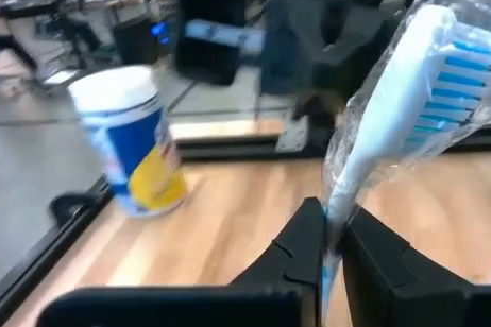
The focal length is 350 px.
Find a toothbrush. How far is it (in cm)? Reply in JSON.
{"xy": [419, 89], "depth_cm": 7.9}
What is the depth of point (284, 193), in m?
0.563
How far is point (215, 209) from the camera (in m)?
0.545
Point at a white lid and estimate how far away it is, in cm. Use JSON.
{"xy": [117, 88], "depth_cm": 43.7}
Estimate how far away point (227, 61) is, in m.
0.213
